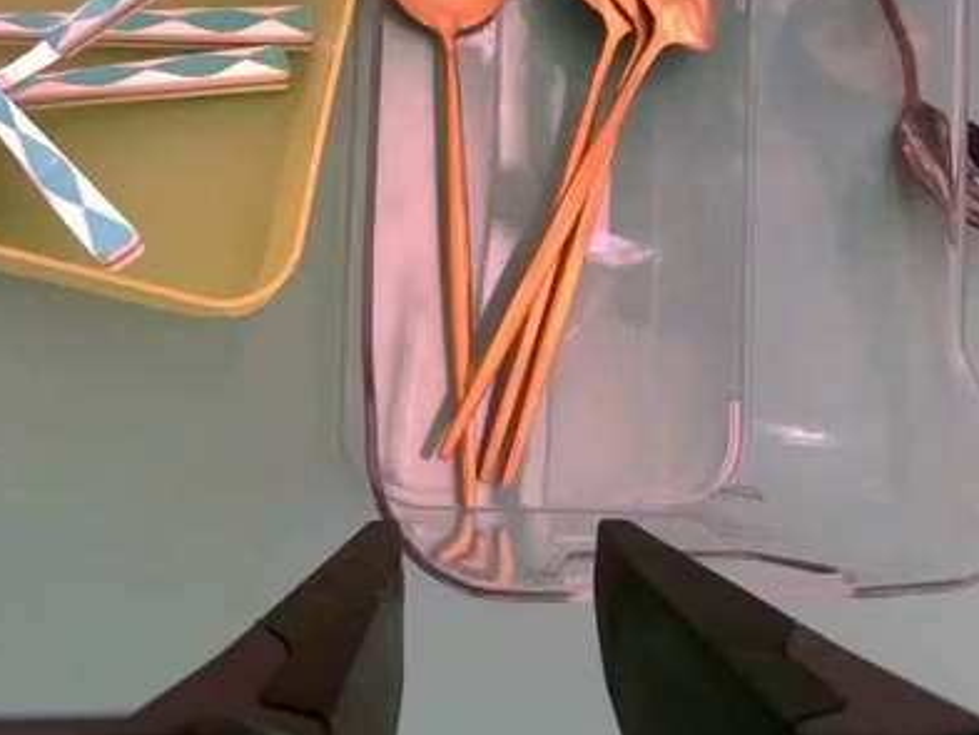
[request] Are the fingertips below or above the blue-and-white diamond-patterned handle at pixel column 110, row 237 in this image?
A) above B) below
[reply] B
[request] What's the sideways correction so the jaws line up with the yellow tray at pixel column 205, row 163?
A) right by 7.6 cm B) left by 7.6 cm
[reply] B
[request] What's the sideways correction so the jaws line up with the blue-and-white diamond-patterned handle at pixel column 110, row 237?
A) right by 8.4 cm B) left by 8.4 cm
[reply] B
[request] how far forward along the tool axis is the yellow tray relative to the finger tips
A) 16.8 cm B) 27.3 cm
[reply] A
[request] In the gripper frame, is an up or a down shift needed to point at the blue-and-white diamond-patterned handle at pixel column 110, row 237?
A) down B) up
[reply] B
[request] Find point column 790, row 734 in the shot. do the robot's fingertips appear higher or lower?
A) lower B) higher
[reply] B
